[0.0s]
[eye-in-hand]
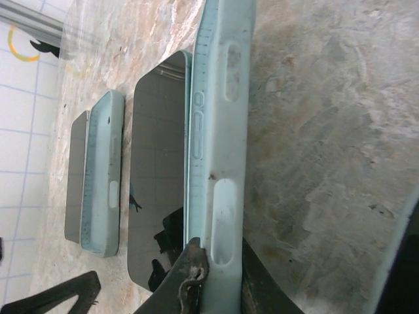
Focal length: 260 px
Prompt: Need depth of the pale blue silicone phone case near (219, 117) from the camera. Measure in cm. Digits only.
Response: 6.9

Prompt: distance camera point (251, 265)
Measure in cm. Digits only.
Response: 7.0

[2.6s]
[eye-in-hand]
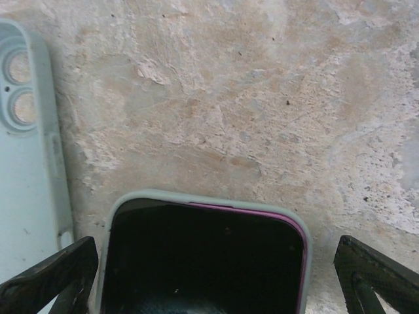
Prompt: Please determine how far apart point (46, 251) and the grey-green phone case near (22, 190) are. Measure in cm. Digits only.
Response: 2.7

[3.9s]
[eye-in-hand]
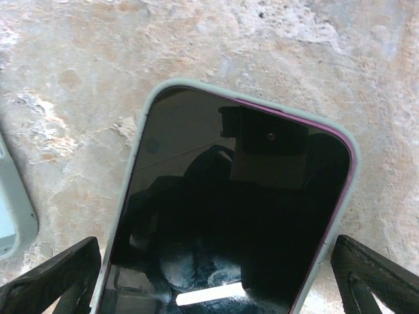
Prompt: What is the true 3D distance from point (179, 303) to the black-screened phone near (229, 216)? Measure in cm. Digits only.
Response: 4.2

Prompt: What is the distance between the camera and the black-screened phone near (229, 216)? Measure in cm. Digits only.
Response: 9.3

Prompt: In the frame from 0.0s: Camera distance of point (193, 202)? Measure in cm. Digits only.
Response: 11.8

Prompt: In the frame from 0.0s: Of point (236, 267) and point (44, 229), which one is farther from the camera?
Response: point (44, 229)

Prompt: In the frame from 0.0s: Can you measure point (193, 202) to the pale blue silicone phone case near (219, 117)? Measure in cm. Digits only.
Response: 5.9

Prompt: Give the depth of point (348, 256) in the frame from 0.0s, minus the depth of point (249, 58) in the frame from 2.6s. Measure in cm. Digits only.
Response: -2.0

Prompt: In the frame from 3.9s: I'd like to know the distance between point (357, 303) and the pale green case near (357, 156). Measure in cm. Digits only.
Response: 4.8

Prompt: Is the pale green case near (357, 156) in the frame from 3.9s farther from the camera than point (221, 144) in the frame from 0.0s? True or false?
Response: True.

